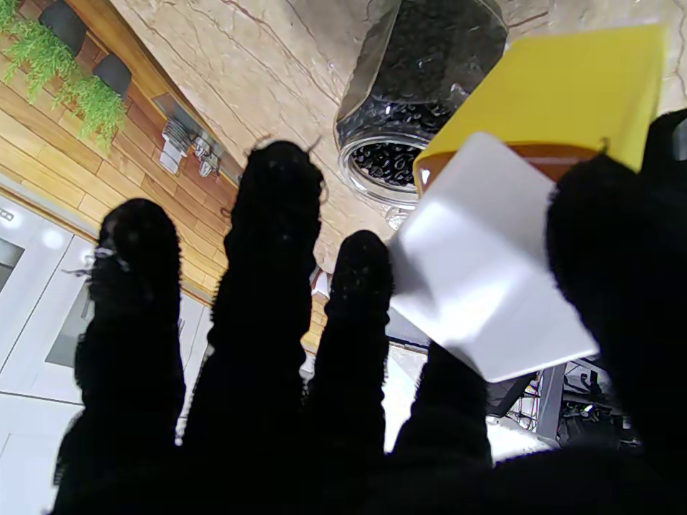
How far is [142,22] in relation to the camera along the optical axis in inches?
15.90

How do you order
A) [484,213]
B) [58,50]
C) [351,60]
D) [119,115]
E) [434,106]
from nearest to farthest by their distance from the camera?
[484,213] → [434,106] → [351,60] → [58,50] → [119,115]

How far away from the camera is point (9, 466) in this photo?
43.4 centimetres

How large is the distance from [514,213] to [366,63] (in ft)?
0.897

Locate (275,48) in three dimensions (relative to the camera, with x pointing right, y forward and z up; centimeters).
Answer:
(-7.2, 39.8, 21.7)

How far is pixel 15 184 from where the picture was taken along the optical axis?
1.386 feet

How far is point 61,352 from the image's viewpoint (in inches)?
19.15

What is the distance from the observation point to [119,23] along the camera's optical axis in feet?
1.746

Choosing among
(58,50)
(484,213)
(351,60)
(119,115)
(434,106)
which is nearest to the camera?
(484,213)

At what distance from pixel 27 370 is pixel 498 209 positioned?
0.581 metres

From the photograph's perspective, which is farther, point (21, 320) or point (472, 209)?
point (21, 320)

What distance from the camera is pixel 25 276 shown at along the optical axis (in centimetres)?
43.9

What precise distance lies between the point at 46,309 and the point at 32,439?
0.552 ft

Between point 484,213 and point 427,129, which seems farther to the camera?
point 427,129

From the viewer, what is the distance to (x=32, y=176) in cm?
43.9

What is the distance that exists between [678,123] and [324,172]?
45.5cm

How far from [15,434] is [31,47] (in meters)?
0.477

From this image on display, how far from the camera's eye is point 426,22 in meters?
0.299

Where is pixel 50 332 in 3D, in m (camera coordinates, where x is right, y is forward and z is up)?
(-0.385, 0.471, -0.098)

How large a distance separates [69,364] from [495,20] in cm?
62.2

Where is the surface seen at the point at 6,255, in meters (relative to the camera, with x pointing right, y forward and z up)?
(-0.400, 0.419, 0.002)

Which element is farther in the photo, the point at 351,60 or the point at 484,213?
the point at 351,60

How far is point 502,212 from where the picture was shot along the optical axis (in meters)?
0.088
